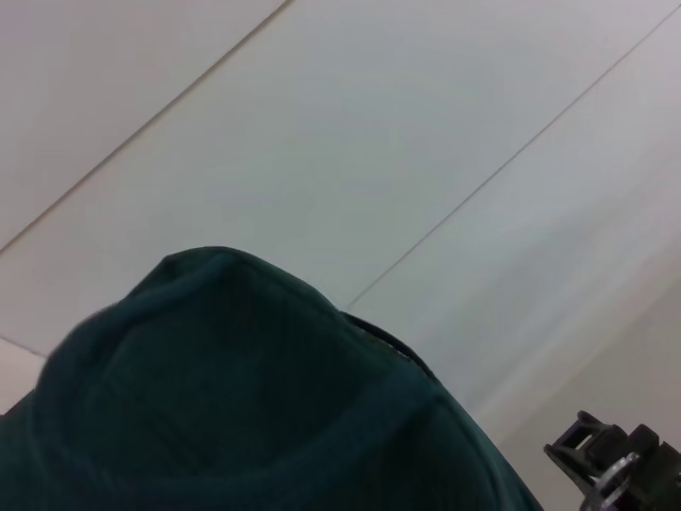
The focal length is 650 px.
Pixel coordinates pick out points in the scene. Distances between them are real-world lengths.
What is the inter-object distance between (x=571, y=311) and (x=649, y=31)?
2.086 ft

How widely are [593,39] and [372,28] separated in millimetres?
302

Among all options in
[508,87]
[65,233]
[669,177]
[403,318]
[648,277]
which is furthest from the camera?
[648,277]

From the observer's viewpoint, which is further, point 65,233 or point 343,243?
point 343,243

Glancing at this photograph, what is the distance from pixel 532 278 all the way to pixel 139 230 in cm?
69.6

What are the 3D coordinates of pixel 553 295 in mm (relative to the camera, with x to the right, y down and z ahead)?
(379, 65, 1124)

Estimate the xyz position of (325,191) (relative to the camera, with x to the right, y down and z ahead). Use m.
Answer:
(-0.008, -0.060, 0.582)

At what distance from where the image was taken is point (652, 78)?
2.627 ft

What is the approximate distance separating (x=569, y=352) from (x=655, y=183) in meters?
0.510

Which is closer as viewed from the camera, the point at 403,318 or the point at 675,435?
the point at 403,318

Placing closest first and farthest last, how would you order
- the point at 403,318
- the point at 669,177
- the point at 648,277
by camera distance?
the point at 403,318
the point at 669,177
the point at 648,277

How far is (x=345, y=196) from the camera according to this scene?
60.4 cm

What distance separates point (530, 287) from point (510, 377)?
0.329 meters

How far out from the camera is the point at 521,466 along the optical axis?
158.2 centimetres

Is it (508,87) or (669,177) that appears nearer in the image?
(508,87)

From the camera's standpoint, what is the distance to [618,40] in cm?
70.1

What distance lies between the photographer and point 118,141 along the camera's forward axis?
42.8 cm

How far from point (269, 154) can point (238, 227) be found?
7.3 centimetres

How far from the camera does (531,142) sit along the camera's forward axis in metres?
0.731

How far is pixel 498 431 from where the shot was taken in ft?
5.046

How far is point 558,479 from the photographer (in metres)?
1.545

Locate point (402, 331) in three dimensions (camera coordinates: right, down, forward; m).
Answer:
(0.093, 0.099, 0.874)

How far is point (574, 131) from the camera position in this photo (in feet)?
2.540
